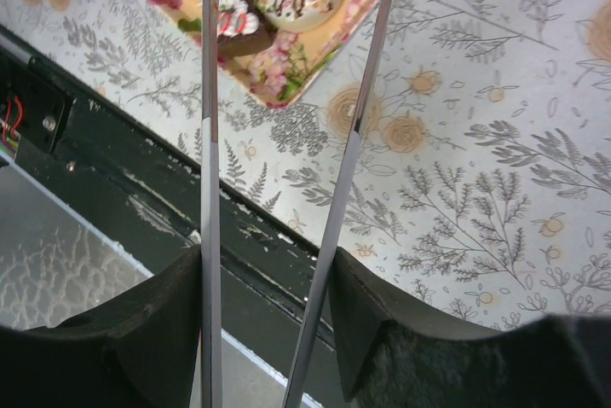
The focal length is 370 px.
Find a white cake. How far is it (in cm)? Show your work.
Location: (296, 16)
Opposite edges: (265, 16), (331, 16)
Size in pixels = 331 − 265 = 66 px
Real size ≈ 4.8 cm
Distance = focal length × real size / size in pixels = 370 × 4.8 / 66 = 26.9 cm
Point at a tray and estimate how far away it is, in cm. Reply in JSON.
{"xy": [274, 72], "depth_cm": 29.9}
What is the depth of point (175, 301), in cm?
9.1
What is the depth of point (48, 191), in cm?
41.7
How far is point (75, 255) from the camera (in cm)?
42.0
